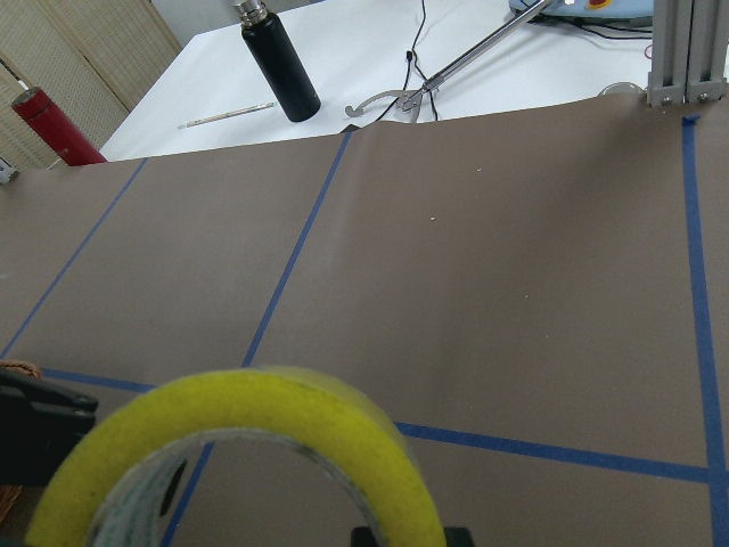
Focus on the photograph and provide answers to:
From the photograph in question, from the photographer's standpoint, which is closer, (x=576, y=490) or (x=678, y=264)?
(x=576, y=490)

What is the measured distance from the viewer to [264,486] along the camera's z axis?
44.5 centimetres

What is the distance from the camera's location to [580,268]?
461 mm

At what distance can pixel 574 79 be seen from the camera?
76.9cm

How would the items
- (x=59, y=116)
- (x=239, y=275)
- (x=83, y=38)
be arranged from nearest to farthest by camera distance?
1. (x=239, y=275)
2. (x=59, y=116)
3. (x=83, y=38)

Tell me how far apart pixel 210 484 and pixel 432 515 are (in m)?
0.39

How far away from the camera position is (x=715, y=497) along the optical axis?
0.33 metres

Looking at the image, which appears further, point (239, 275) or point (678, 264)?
point (239, 275)

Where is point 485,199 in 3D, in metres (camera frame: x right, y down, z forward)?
(0.127, -0.075, 0.553)

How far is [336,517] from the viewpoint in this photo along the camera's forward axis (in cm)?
40.6

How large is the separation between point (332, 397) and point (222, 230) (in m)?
0.59

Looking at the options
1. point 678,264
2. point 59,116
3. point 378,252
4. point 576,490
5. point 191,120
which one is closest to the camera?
point 576,490

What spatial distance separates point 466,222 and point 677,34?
0.827 feet

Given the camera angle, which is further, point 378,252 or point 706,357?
point 378,252

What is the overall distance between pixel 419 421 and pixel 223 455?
0.19 meters

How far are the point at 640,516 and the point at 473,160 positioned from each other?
15.38 inches

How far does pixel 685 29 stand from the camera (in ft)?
1.54

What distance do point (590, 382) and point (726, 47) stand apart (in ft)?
1.11

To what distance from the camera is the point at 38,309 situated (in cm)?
74.5

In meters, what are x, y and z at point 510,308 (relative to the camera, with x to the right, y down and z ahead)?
(0.129, 0.032, 0.463)

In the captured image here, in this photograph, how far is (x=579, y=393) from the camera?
0.40 m

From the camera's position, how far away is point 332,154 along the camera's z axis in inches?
27.90

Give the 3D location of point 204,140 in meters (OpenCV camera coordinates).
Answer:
(-0.331, -0.270, 1.085)
